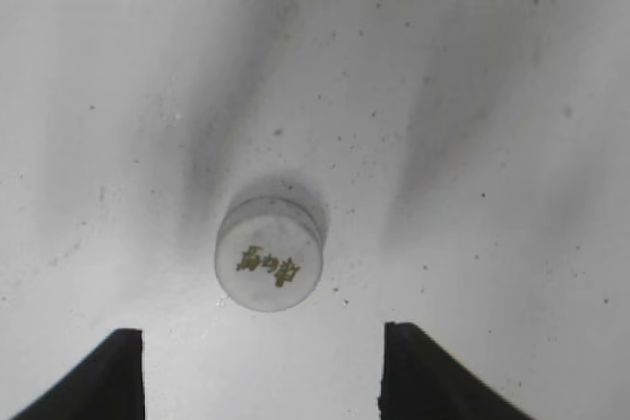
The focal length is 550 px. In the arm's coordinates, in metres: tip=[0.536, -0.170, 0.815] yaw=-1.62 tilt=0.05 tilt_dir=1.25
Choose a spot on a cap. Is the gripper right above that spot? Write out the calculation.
Cap: pixel (269, 260)
Spot straight below the gripper: (269, 291)
Offset right in the picture ~ 0.001 m
Offset up in the picture ~ 0.009 m
Picture right, in the arm's axes = (cos(yaw), sin(yaw)) = (cos(-1.62), sin(-1.62)) = (-0.049, -0.999)
Picture up, in the arm's axes = (-sin(yaw), cos(yaw)) = (0.999, -0.049)
Move = offset right * picture right + offset up * picture up = 0.001 * (-0.049, -0.999) + 0.009 * (0.999, -0.049) = (0.009, -0.001) m
Target = tip + move = (0.536, -0.170) + (0.009, -0.001) = (0.545, -0.171) m
Length of the move = sqrt(0.009**2 + (-0.001)**2) = 0.009 m
Lined up (within 0.02 m)? 0.009 < 0.02, so yes
